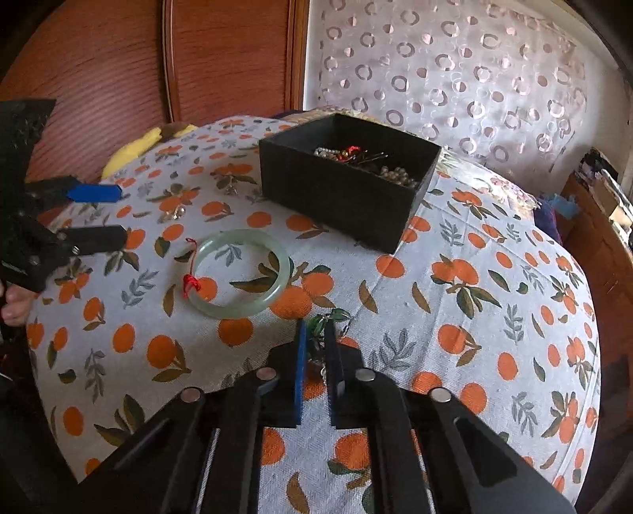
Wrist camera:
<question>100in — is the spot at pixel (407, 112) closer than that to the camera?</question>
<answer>yes</answer>
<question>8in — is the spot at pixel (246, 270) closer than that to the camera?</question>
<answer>yes</answer>
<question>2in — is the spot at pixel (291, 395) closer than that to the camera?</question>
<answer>no</answer>
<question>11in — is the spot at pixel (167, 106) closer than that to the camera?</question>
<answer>no</answer>
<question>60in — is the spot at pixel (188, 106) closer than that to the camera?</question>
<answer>yes</answer>
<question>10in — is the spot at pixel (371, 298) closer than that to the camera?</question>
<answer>yes</answer>
